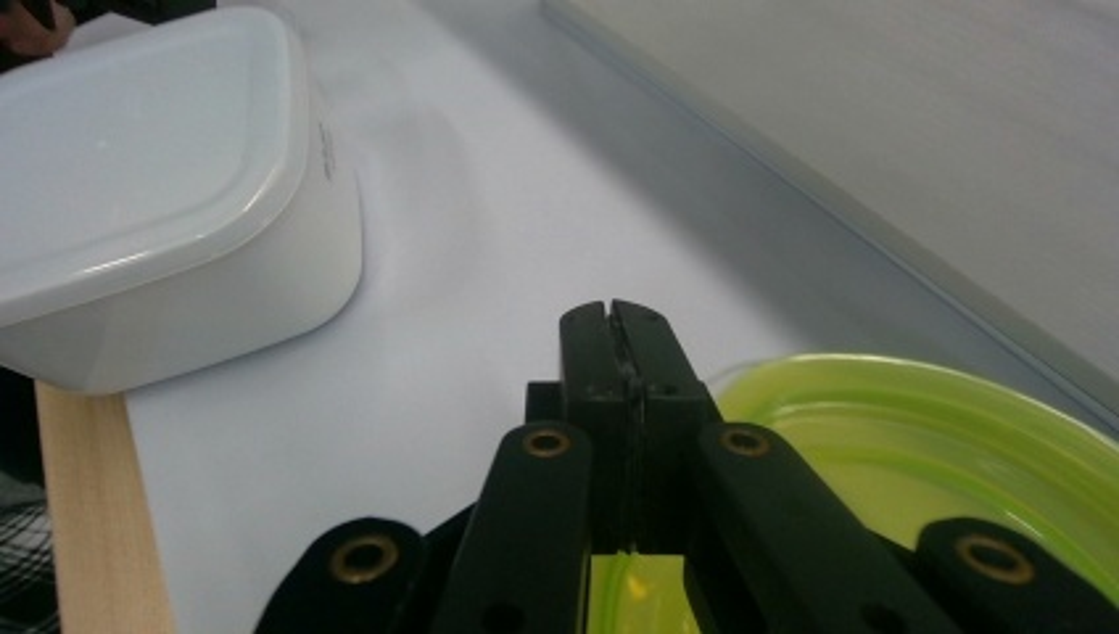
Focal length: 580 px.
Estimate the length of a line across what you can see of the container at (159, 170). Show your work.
Real span ~ 11.7 cm
Opposite edges: (109, 44), (205, 365)
Span in pixels = sqrt((205 - 109)**2 + (365 - 44)**2) = 335 px
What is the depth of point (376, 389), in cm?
19.0
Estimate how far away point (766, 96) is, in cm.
21.0
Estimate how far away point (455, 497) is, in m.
0.169
